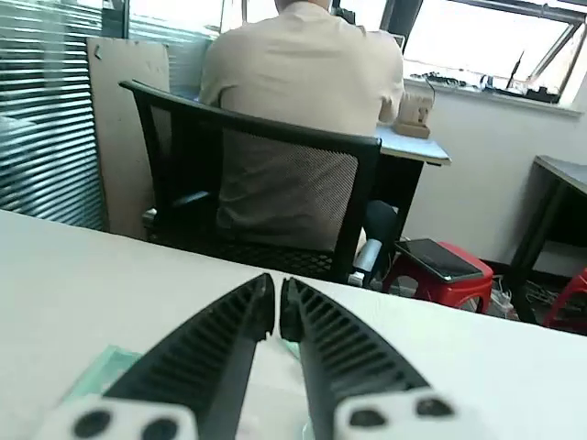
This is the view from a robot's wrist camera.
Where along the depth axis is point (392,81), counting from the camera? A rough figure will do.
36 in
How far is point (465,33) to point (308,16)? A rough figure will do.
62 in
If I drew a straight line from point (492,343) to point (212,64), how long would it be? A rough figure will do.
29 in
